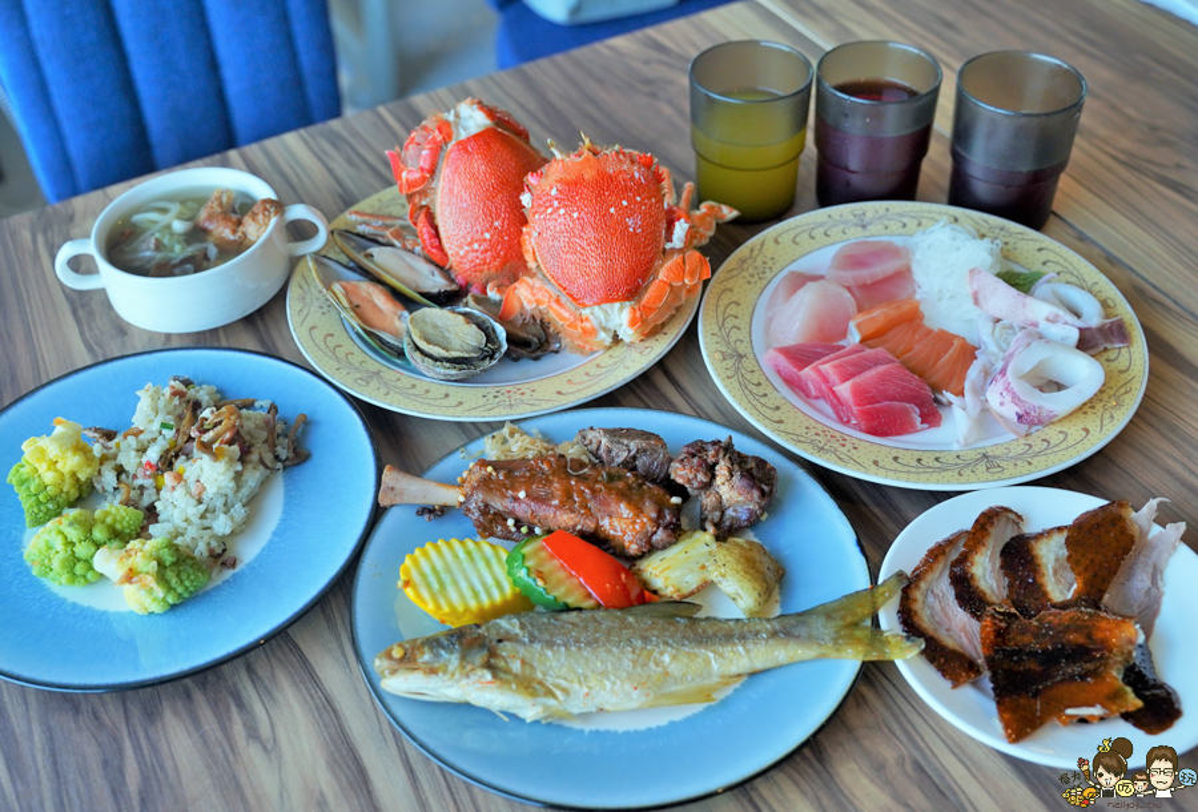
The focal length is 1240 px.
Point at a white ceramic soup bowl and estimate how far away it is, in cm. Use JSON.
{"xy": [201, 286], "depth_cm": 75.3}
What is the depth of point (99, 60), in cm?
97.9
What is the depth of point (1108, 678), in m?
0.556
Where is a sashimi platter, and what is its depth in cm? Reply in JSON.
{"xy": [923, 346], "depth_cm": 72.2}
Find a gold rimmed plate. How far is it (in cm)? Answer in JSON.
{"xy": [931, 445], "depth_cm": 67.6}
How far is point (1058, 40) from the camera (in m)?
0.997
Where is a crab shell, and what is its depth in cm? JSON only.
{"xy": [608, 248], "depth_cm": 72.2}
